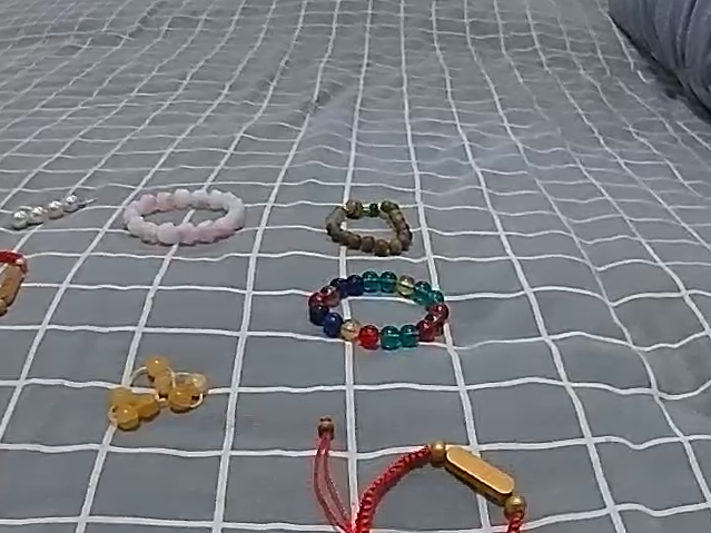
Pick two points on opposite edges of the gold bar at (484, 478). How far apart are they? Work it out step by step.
Actual size ≈ 3.1 cm
Opposite edges: (445, 452), (511, 496)
Size in pixels = sqrt((511 - 445)^2 + (496 - 452)^2) = 79 px
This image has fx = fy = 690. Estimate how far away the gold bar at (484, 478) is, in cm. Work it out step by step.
Distance = focal length * actual size / size in pixels = 690 * 3.1 / 79 = 27.1 cm
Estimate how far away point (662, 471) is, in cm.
26.5
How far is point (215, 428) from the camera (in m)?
0.273
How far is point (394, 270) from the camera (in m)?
0.377
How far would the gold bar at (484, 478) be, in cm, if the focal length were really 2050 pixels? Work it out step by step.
Distance = focal length * actual size / size in pixels = 2050 * 3.1 / 79 = 80.4 cm
